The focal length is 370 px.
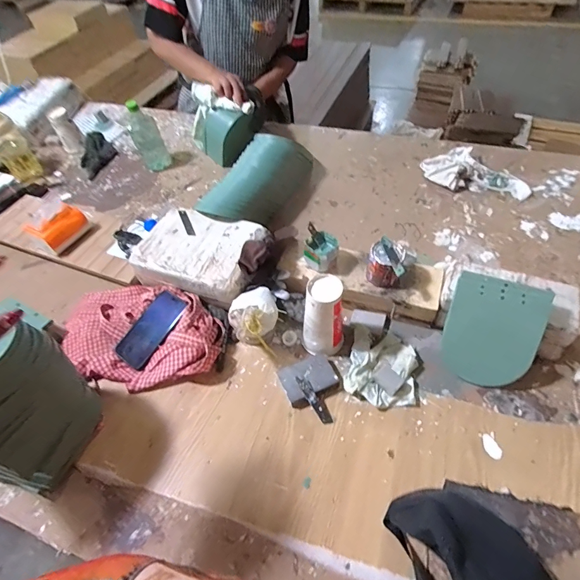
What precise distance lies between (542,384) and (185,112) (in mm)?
1434

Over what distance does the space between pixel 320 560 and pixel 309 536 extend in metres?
0.032

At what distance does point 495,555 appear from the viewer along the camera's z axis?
438 mm

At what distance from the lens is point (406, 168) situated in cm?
108.7

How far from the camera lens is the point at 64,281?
44.60 inches

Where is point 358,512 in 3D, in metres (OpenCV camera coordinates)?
(0.104, 0.337, 0.554)

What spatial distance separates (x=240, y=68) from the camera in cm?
119.7

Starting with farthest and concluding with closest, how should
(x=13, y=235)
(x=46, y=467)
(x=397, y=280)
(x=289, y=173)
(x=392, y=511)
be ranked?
(x=13, y=235)
(x=289, y=173)
(x=397, y=280)
(x=46, y=467)
(x=392, y=511)

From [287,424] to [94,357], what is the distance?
0.427 metres

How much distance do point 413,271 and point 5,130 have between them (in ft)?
4.379

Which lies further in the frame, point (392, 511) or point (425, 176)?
point (425, 176)

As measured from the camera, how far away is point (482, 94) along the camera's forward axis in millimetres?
2147

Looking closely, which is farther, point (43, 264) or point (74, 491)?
point (43, 264)

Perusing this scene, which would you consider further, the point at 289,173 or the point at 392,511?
the point at 289,173

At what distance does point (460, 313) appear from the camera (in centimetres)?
65.8

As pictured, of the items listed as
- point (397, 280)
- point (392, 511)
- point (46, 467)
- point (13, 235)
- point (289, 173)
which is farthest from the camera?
point (13, 235)

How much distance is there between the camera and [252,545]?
0.536 meters

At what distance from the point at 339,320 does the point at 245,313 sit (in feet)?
0.571

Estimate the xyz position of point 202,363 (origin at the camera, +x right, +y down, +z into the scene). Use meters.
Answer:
(-0.166, 0.138, 0.690)

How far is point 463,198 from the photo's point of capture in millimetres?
995

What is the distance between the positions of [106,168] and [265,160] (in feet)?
2.267

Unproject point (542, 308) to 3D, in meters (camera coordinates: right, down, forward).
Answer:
(0.423, 0.031, 0.612)

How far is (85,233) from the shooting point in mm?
1005
